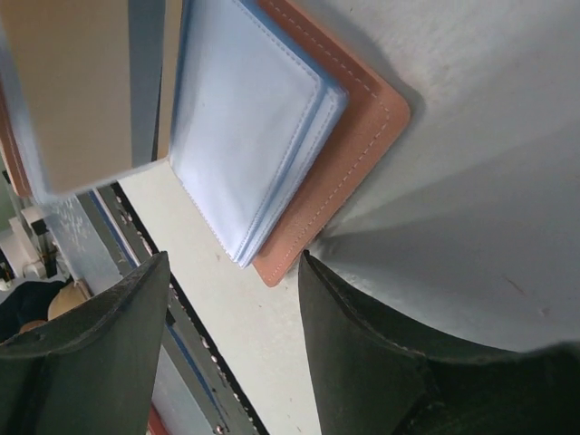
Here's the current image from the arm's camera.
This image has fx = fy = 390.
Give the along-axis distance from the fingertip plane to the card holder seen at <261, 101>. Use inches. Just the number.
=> 1
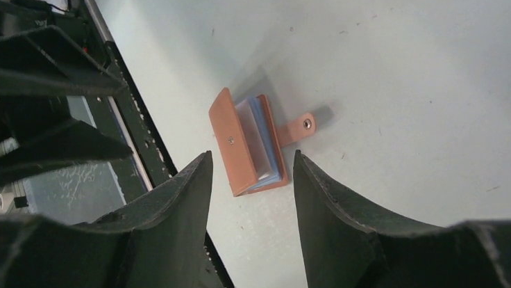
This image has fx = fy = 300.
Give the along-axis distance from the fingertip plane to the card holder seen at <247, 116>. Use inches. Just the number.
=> 5
